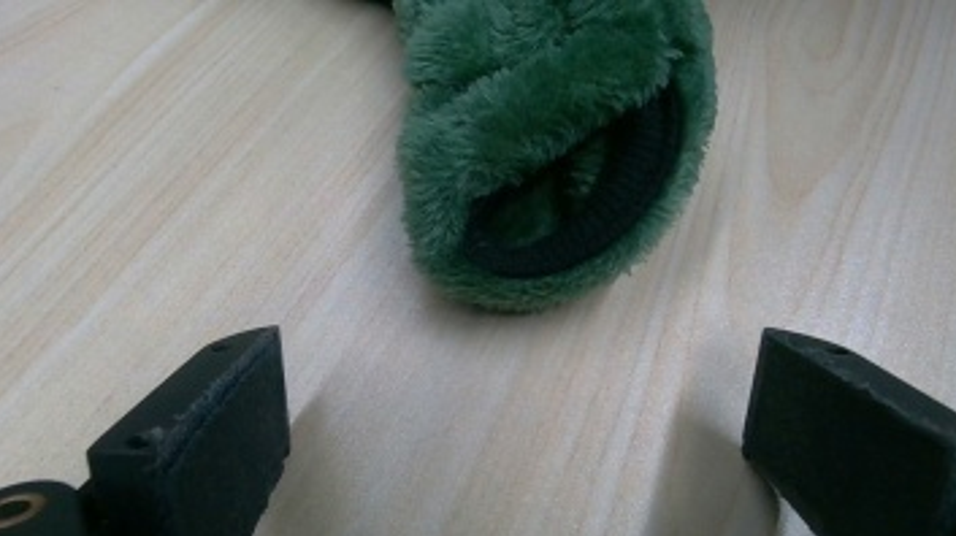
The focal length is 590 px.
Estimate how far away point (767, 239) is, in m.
0.125
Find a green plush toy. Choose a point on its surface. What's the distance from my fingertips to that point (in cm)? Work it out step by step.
Where the fingertips would meet: pixel (516, 364), depth: about 11.4 cm
Green plush toy: pixel (559, 125), depth: about 9.7 cm
Forward = object depth - fingertip depth = 9.7 - 11.4 = -1.7 cm
Right of the fingertips: about 0.6 cm
Down from the fingertips: about -4.0 cm
Total distance = sqrt(forward^2 + right^2 + down^2) = sqrt((-1.7)^2 + 0.6^2 + (-4.0)^2) = 4.4 cm
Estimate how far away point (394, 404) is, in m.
0.108
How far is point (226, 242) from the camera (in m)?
0.124
